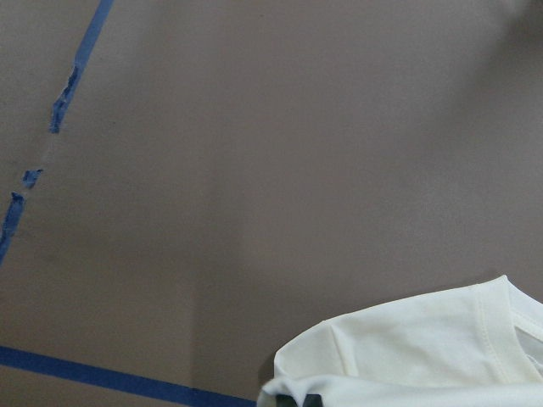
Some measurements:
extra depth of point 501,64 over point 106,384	10 cm
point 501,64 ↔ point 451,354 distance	24 cm
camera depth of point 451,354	25 cm
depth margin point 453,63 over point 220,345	8 cm
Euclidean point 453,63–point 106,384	35 cm
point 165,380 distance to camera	23 cm
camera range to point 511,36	34 cm
